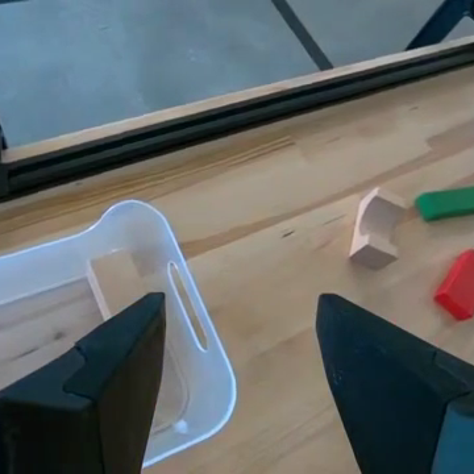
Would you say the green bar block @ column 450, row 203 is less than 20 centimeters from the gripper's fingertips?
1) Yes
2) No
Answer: 2)
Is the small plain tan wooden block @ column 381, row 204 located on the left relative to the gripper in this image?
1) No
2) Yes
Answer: 1)
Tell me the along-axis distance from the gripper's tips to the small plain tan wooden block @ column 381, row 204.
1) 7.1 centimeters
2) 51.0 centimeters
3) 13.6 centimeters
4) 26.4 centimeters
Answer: 4)
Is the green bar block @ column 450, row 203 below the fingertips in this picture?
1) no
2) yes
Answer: 1)
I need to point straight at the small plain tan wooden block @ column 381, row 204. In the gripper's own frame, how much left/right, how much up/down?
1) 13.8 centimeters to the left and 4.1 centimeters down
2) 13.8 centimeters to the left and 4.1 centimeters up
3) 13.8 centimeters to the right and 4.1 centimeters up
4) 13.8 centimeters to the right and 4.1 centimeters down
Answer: 4)
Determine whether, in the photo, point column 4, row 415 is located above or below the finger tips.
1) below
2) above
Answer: 1)
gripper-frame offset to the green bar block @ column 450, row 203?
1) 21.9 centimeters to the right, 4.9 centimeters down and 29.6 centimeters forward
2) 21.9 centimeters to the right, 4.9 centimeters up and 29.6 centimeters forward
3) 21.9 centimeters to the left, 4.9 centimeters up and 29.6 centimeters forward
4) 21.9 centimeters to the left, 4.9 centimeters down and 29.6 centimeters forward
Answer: 1)
